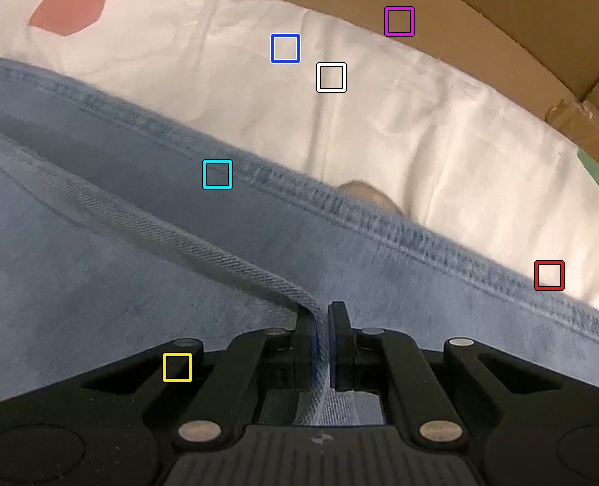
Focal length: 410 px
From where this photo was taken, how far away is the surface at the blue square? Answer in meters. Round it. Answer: 0.26 m
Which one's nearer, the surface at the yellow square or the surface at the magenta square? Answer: The surface at the yellow square
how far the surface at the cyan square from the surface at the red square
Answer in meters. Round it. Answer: 0.20 m
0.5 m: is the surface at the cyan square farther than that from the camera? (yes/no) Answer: No
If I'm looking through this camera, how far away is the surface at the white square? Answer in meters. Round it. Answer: 0.25 m
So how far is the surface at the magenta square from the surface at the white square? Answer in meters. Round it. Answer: 0.10 m
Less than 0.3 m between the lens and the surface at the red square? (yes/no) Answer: Yes
